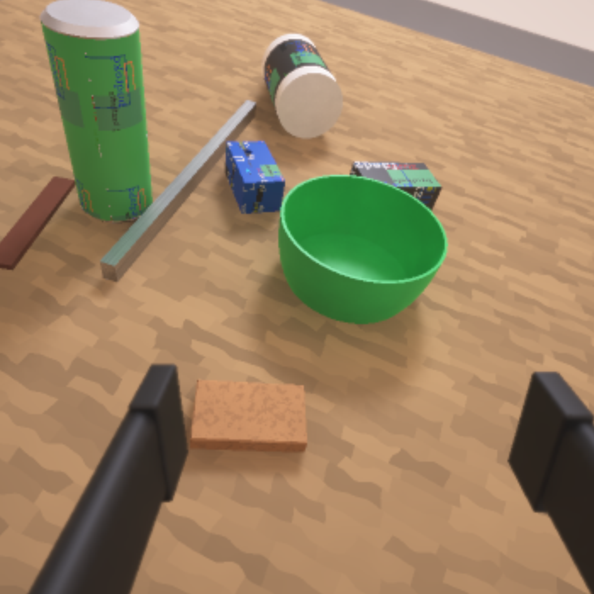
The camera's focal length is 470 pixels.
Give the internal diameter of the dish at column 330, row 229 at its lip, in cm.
11.2
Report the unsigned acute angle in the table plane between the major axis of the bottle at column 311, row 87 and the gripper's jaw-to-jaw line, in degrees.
76
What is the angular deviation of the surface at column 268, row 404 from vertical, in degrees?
90
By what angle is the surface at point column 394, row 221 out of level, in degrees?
80
